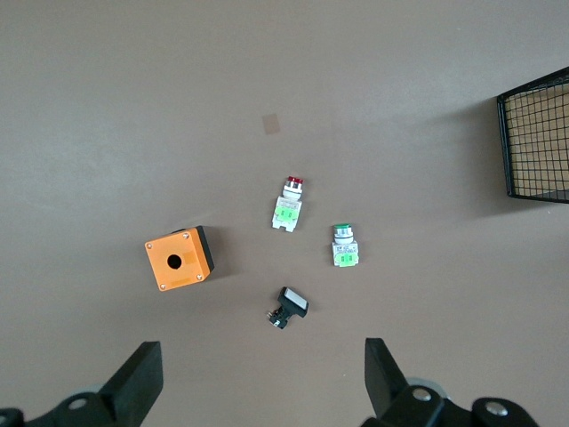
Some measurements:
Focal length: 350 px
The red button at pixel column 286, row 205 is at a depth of 52.2 cm.
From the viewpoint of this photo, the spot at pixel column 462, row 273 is 55.1 cm away.
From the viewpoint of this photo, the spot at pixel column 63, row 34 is 52.5 cm away.
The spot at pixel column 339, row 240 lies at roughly 52.7 cm from the camera.
